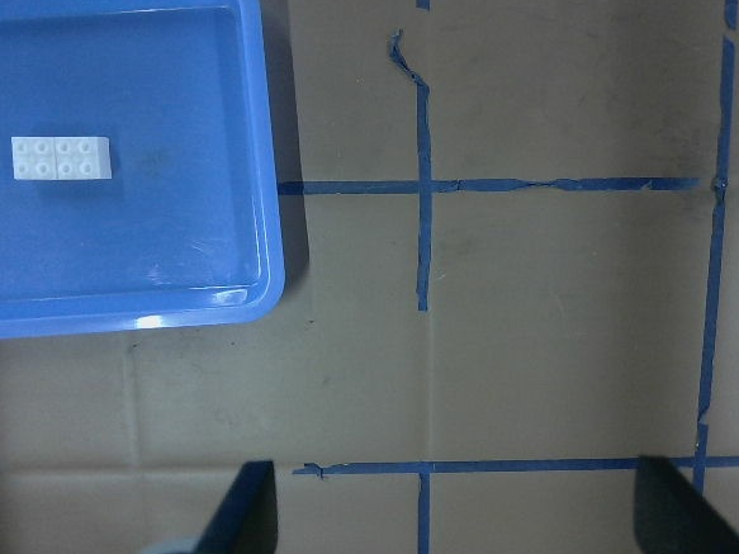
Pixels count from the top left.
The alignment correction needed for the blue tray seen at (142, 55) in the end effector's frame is 8.5 in to the left and 7.1 in up.
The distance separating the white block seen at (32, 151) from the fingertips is 16.9 in.
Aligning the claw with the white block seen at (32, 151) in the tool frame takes 11.6 in to the left and 4.2 in up.
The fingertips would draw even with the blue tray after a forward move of 12.3 in.
